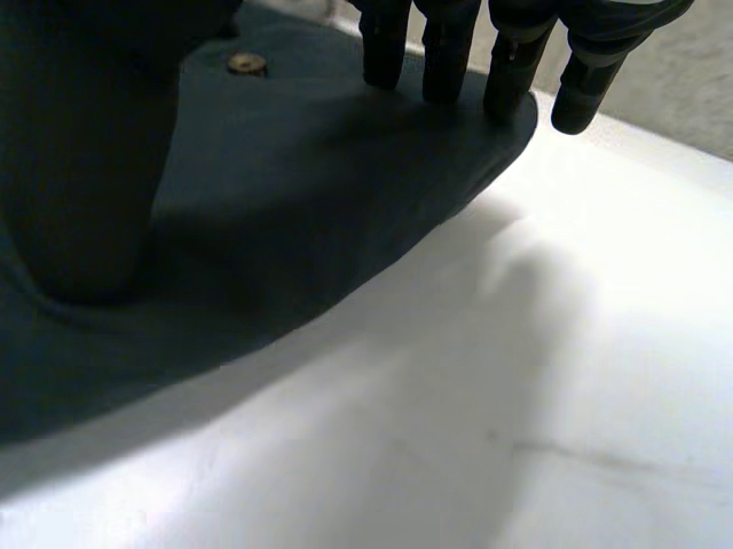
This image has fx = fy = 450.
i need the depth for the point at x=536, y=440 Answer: 5.1 in
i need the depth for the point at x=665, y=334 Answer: 7.1 in
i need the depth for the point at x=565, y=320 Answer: 6.9 in
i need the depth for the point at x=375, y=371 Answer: 5.4 in
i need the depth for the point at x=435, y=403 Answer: 5.2 in
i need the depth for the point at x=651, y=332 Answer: 7.1 in
